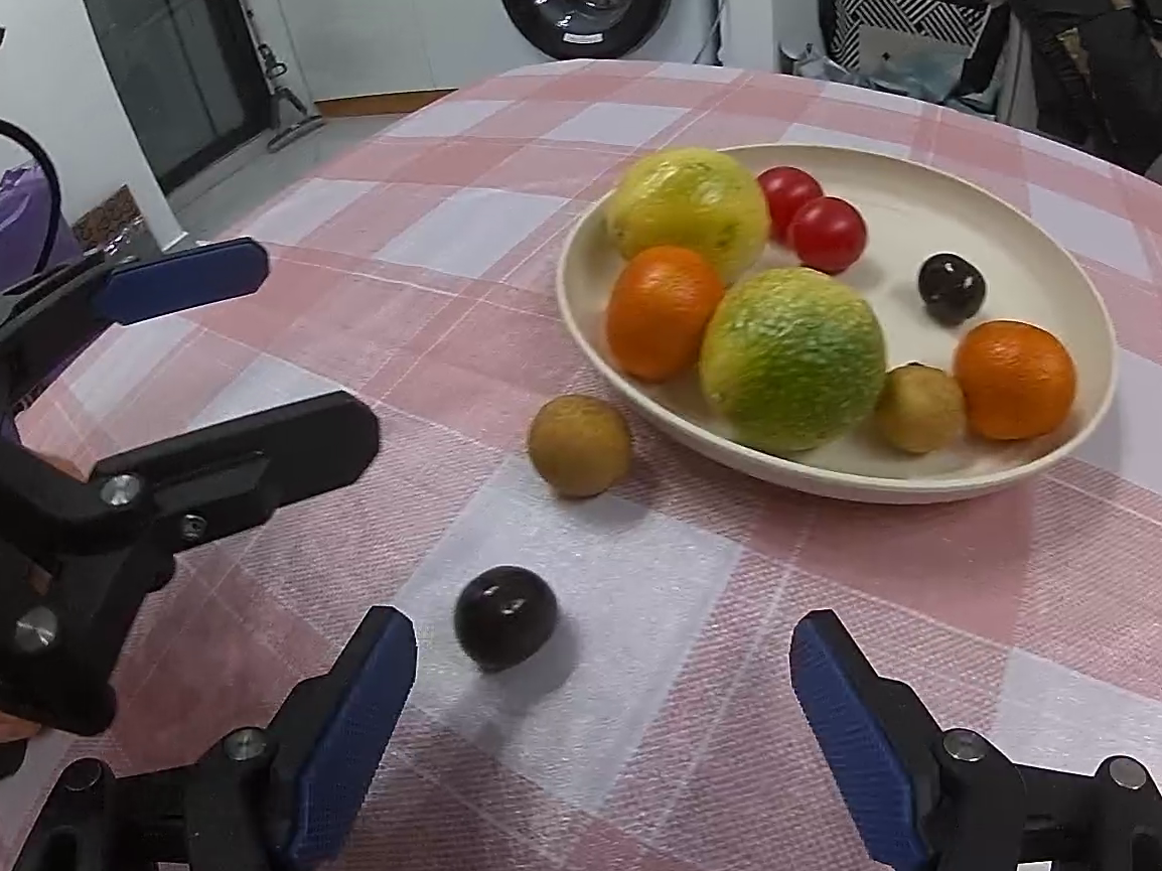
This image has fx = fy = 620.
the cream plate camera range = 18.0 cm
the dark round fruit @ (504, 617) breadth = 2.6 cm
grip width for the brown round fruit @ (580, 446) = 2.8 cm
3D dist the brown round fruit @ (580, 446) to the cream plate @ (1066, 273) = 20.1 cm
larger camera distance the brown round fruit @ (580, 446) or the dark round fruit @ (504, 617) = the brown round fruit
